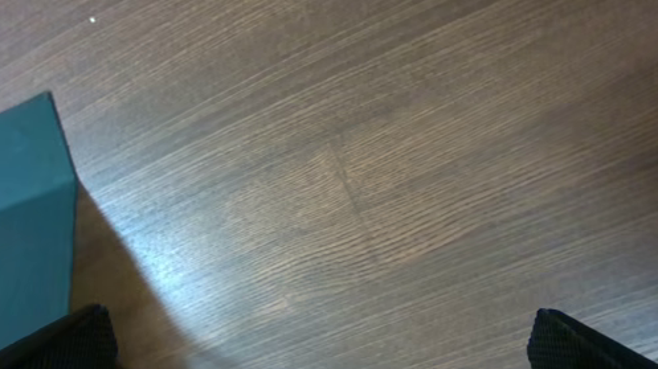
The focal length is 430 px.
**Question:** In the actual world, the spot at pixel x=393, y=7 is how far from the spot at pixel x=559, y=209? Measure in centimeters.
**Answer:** Straight-line distance, the spot at pixel x=393, y=7 to the spot at pixel x=559, y=209: 18.3 centimeters.

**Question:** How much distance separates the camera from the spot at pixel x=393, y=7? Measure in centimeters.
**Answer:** From where the picture was taken, the spot at pixel x=393, y=7 is about 30.7 centimeters away.

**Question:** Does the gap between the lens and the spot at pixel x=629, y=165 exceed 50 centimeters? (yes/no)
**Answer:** no

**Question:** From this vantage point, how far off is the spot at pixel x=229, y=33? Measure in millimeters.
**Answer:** From where the picture was taken, the spot at pixel x=229, y=33 is about 325 millimeters away.

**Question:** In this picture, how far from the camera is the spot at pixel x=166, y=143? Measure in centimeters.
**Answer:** The spot at pixel x=166, y=143 lies at roughly 33.5 centimeters from the camera.

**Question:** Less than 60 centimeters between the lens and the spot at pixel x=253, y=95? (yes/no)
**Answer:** yes

